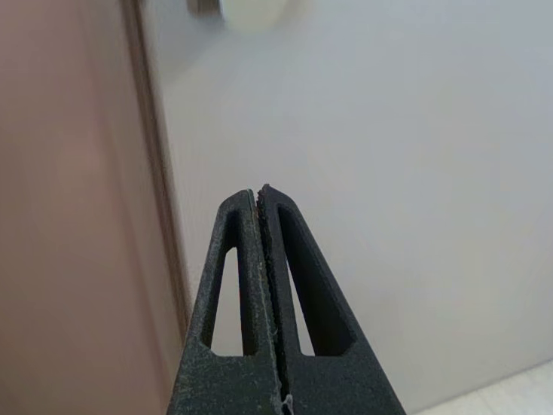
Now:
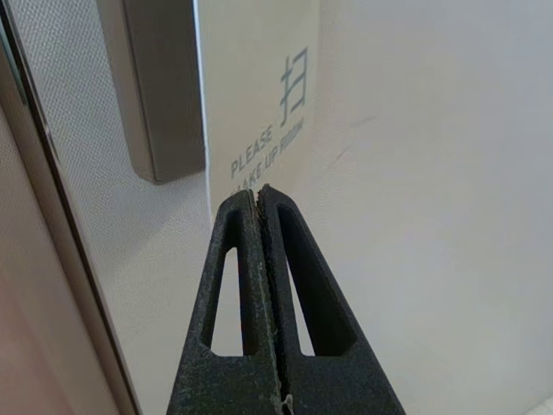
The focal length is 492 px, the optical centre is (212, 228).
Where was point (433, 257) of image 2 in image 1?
[420, 152]
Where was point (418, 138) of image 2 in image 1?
[402, 38]
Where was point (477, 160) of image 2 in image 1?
[456, 68]
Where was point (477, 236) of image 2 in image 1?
[460, 142]
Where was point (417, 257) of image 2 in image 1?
[405, 148]
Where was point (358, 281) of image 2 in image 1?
[353, 156]
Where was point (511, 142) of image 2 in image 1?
[487, 58]
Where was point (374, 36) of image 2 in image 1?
out of view
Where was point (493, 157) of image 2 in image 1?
[471, 68]
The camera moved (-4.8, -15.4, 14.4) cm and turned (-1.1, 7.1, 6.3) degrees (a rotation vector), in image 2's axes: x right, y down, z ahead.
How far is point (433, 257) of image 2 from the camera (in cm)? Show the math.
Same point in image 1: (420, 152)
Lens distortion: small
Corrected for the turn = (420, 152) rotated by (1.1, -7.1, -6.3) degrees = (343, 127)
Parallax in y = 127 - 257 = -130 px
Pixels from centre = 127 - 228 = -101 px
Depth = (focal length * move down - pixels from centre * move ahead) / parallax = (492 * (-15.4) - (-101) * 14.4) / (-130) = (-7576.8 - (-1454.4)) / (-130) = -6122.4 / (-130) = 47.1 cm
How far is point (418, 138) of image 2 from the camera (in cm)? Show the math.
Same point in image 1: (402, 38)
Lens distortion: small
Corrected for the turn = (402, 38) rotated by (1.1, -7.1, -6.3) degrees = (315, 18)
Parallax in y = 18 - 138 = -120 px
Pixels from centre = 18 - 228 = -210 px
Depth = (focal length * move down - pixels from centre * move ahead) / parallax = (492 * (-15.4) - (-210) * 14.4) / (-120) = (-7576.8 - (-3024)) / (-120) = -4552.8 / (-120) = 37.9 cm
